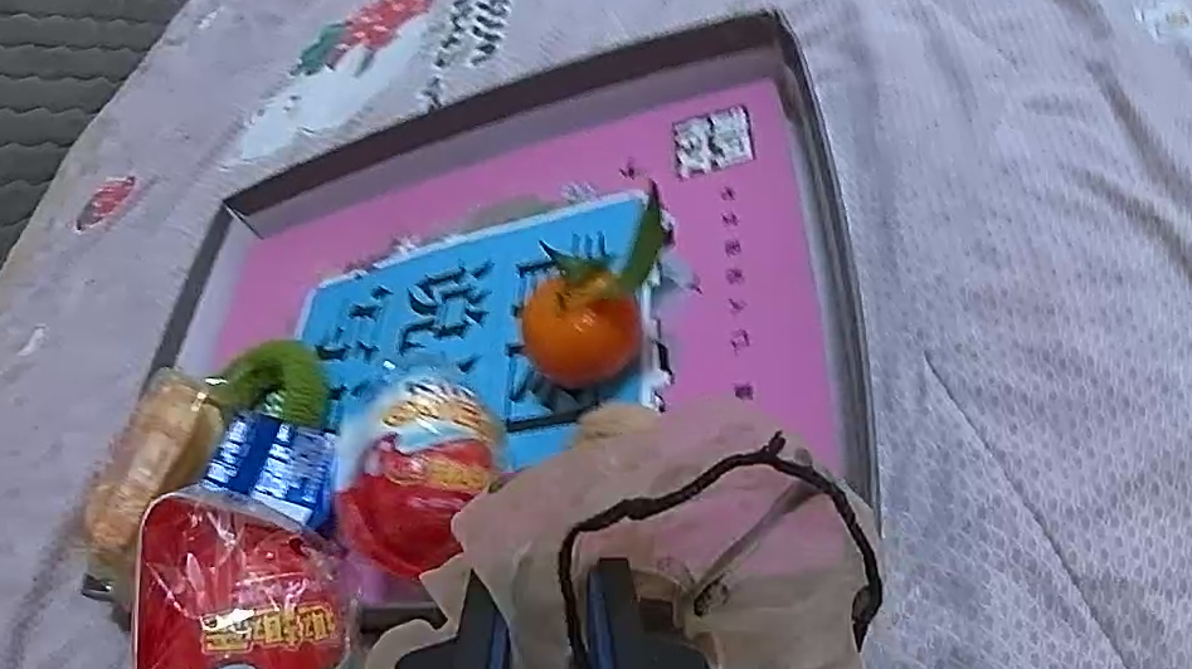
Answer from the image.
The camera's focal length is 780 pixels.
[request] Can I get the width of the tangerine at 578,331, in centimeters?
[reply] The tangerine at 578,331: about 3.9 cm.
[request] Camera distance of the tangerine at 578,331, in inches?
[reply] The depth is 9.1 in.
